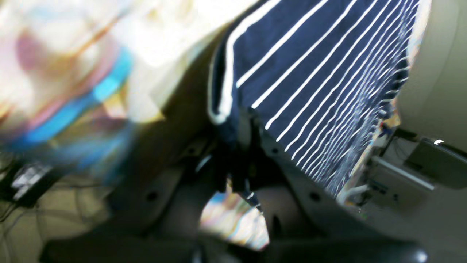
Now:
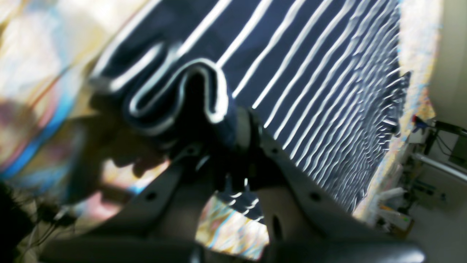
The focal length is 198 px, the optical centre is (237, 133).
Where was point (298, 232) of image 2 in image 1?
on the gripper
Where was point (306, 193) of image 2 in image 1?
on the gripper
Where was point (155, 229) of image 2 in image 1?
on the gripper
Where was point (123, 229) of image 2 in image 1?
on the gripper
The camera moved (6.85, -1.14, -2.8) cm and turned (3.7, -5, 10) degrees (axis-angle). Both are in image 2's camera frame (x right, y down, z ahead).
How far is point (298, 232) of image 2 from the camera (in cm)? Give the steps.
Same point in image 1: it moves with the camera, so can't triangulate
Depth ≈ 6.2 cm
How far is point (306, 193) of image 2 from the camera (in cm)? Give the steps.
Same point in image 1: it moves with the camera, so can't triangulate
Depth ≈ 6.5 cm
